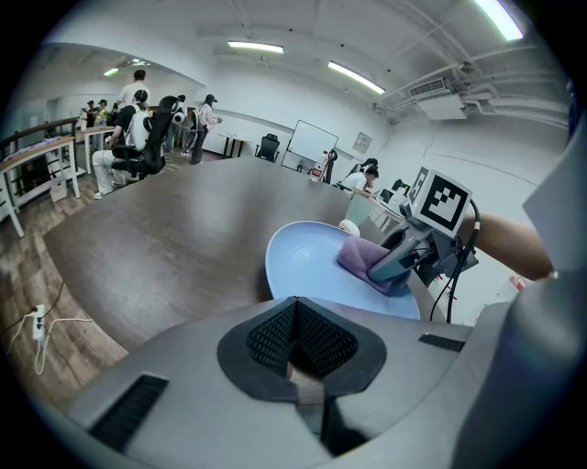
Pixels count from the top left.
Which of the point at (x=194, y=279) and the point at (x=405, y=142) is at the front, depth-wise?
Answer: the point at (x=194, y=279)
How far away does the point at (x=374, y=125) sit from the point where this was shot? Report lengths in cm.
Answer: 354.8 cm
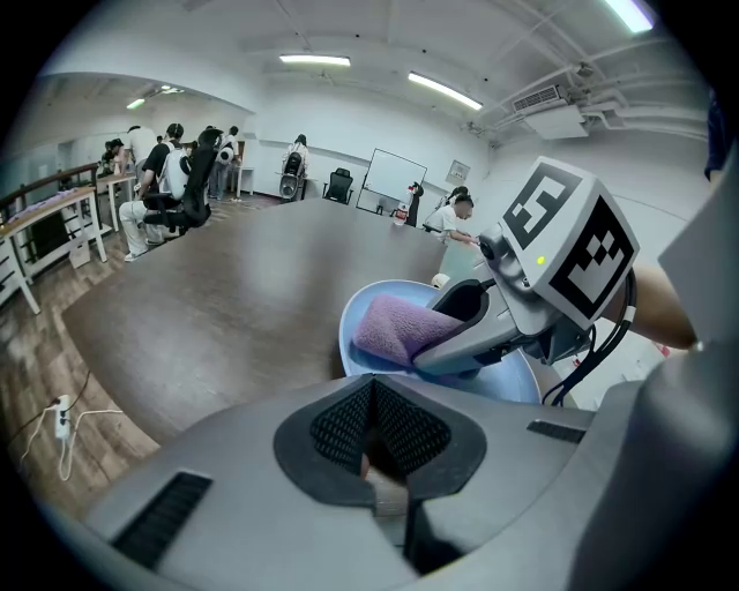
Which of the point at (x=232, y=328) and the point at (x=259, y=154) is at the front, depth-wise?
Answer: the point at (x=232, y=328)
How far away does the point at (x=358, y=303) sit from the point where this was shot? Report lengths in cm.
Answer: 19.2 cm
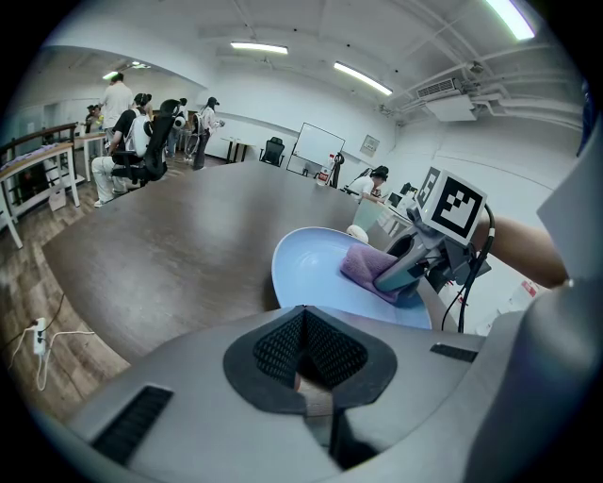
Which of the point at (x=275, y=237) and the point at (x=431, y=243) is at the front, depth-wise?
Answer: the point at (x=431, y=243)
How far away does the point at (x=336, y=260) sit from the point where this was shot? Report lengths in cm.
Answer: 24.5 cm
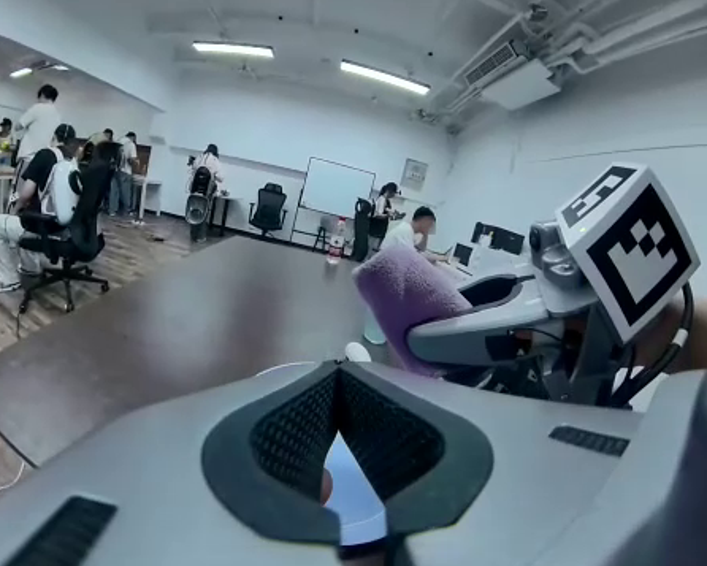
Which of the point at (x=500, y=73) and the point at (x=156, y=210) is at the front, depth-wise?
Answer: the point at (x=500, y=73)
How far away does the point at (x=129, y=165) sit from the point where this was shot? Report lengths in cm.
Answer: 323.8 cm
